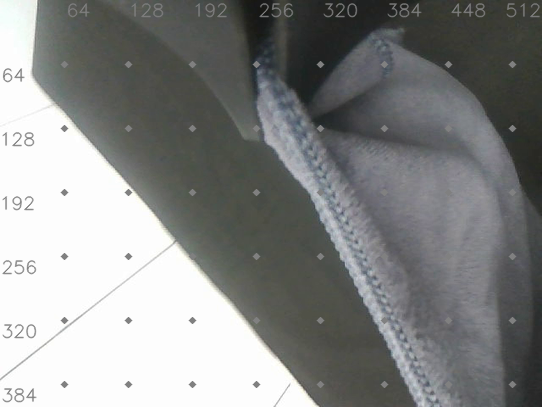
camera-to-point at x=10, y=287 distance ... 52 cm
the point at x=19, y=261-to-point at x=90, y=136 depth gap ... 14 cm
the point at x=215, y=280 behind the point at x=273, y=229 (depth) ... 11 cm
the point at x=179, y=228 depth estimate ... 66 cm
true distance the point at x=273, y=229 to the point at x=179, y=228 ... 18 cm
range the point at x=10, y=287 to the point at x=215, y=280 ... 27 cm
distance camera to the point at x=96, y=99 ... 63 cm
